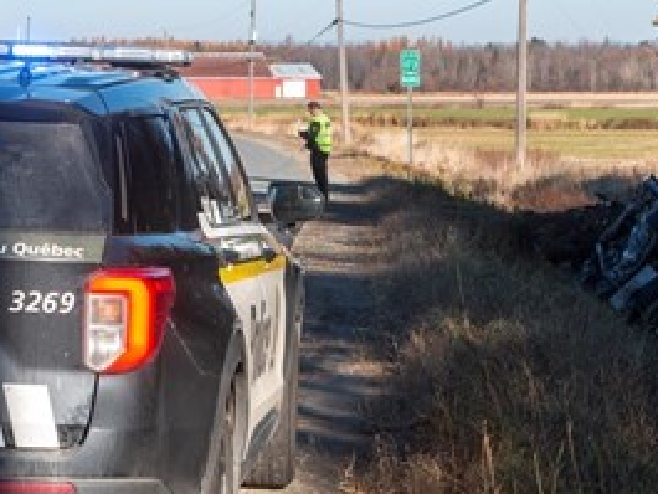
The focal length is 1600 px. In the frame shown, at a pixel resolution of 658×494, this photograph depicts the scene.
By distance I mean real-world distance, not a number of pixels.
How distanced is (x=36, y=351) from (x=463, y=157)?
136 feet

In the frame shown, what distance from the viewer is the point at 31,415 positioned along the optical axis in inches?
174

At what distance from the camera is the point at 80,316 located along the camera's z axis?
445 centimetres

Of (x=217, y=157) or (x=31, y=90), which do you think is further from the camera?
(x=217, y=157)

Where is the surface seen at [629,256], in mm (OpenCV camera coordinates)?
(3064, 104, 16723)

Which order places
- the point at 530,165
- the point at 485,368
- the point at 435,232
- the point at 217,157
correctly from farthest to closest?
the point at 530,165
the point at 435,232
the point at 485,368
the point at 217,157

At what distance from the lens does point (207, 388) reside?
4.97m

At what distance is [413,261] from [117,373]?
11.9m

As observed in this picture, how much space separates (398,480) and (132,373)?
3159mm

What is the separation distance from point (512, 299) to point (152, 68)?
254 inches

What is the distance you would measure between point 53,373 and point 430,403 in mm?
4630

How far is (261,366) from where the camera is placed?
6.50 meters

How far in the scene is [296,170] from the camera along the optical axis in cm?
4379

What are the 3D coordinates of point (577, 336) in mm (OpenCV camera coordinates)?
(1558, 565, 10254)

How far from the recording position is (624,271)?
651 inches

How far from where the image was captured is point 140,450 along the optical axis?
14.9 feet

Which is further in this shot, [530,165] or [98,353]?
[530,165]

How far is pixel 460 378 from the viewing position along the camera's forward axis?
889 centimetres

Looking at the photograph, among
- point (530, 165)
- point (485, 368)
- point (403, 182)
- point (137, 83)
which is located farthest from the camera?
point (530, 165)

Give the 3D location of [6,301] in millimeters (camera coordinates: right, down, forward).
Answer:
(-904, 153, 4428)

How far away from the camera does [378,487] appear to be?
294 inches

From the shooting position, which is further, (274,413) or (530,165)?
(530,165)

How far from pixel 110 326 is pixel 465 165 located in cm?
3935
